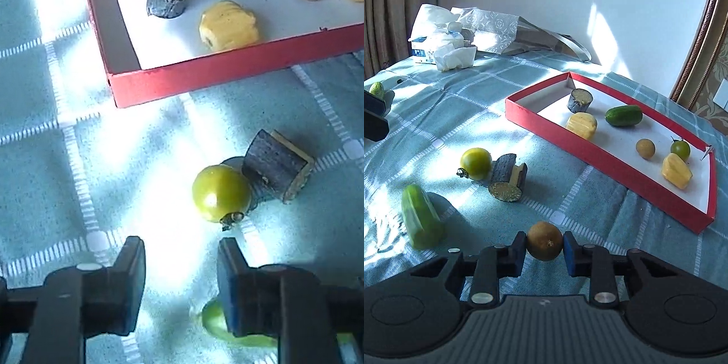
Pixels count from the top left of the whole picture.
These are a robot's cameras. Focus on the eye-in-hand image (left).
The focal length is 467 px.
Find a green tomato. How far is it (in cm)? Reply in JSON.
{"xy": [221, 193], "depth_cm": 26.0}
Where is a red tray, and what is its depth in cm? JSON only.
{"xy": [279, 62], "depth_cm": 34.5}
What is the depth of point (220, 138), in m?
0.32
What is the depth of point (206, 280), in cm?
25.6
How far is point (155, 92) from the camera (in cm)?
33.4
